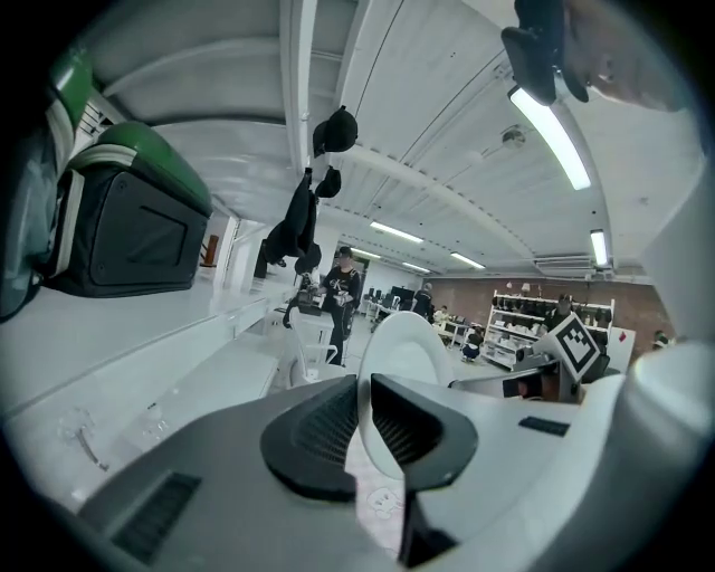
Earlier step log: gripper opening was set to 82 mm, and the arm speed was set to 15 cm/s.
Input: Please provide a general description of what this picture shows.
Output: The picture shows a wide-angle view from a gripper holding a white, round object in a large, bright room with white tables, shelving and several people in the background.
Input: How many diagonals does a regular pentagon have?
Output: Five diagonals
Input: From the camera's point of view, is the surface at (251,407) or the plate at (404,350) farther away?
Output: the plate at (404,350)
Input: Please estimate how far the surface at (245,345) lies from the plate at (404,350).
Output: 1.13 meters
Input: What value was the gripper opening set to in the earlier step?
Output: The gripper opening was set to 82 mm.
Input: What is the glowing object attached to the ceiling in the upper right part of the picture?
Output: A ceiling light
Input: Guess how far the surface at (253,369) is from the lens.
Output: 0.71 meters
